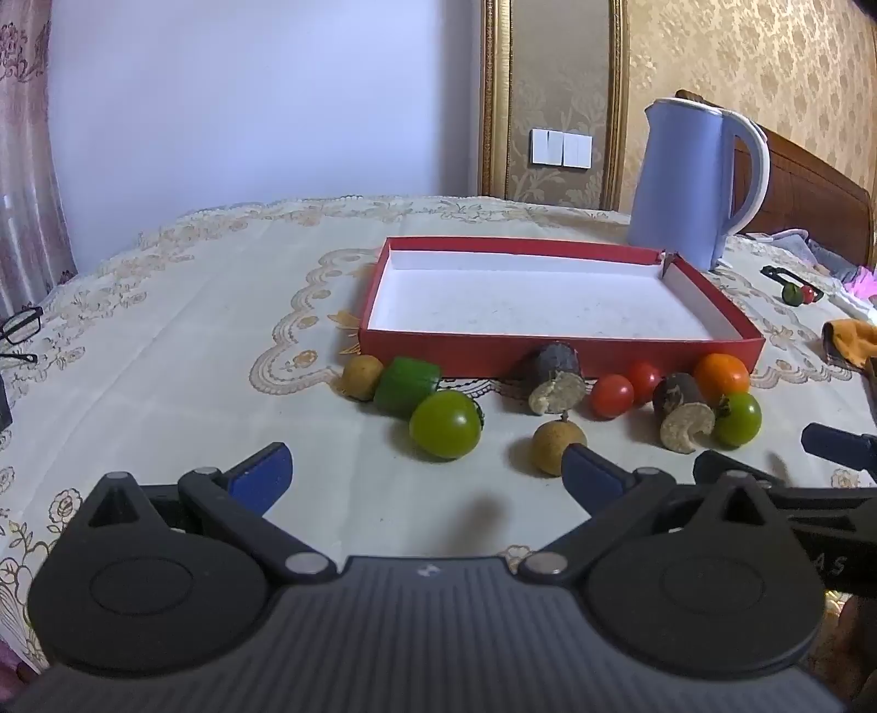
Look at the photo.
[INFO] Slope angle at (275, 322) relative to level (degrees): 0
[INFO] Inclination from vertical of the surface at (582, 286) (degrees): 88
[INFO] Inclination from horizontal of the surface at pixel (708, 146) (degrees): 85
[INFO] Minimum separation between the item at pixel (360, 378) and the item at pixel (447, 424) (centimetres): 4.3
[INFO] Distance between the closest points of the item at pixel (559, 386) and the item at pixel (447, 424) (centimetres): 4.0
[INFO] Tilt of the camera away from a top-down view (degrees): 56
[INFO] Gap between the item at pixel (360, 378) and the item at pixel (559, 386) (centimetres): 8.6
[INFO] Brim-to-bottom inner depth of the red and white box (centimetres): 3.2
